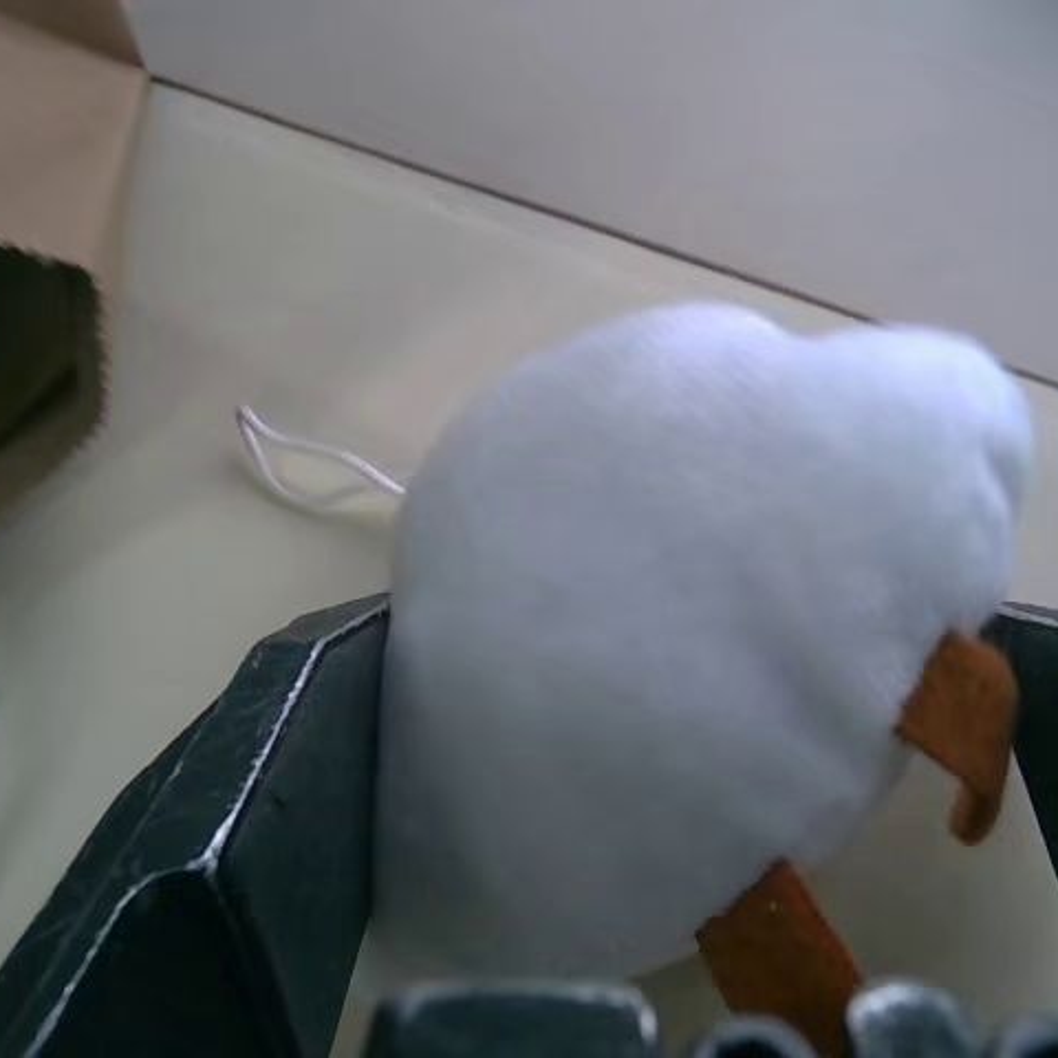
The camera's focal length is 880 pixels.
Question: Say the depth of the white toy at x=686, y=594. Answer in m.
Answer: 0.078 m

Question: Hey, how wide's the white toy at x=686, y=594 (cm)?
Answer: 5.1 cm

